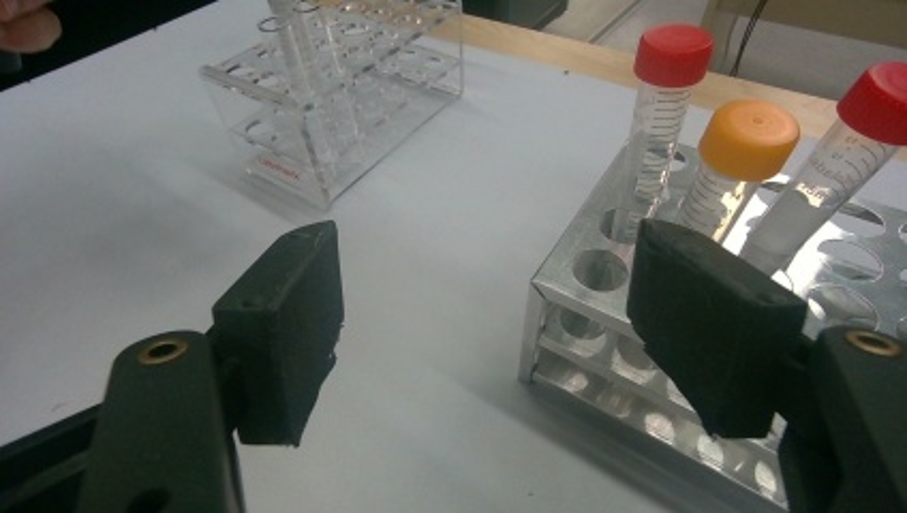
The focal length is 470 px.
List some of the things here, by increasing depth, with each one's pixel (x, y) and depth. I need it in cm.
orange-capped tube: [745, 144]; 11.4 cm
clear glass test tube: [871, 122]; 11.7 cm
clear glass test tube: [670, 58]; 13.5 cm
metal test tube rack: [580, 351]; 17.2 cm
clear glass test tube: [289, 43]; 24.5 cm
metal test tube rack: [266, 163]; 29.2 cm

